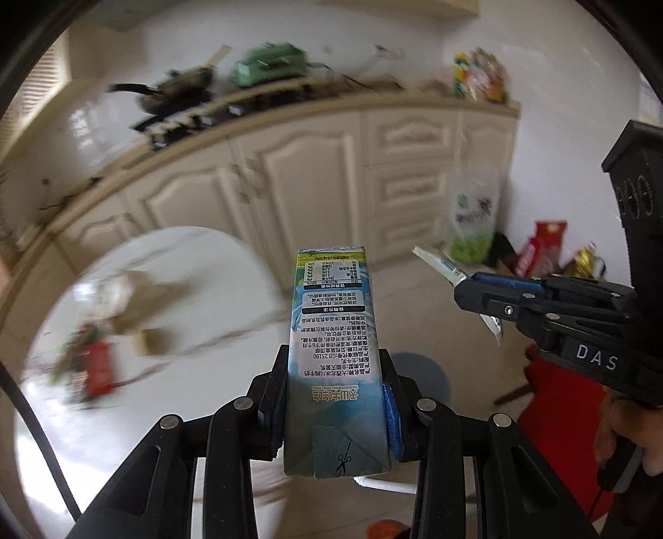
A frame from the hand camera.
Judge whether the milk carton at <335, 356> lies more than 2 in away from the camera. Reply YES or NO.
YES.

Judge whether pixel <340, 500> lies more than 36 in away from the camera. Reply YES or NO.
NO.

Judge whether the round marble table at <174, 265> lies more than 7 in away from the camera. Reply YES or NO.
YES.

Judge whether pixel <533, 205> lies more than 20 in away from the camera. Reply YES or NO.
YES.

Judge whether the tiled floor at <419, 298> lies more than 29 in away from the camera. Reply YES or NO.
YES.

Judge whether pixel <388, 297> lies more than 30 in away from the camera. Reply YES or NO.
YES.

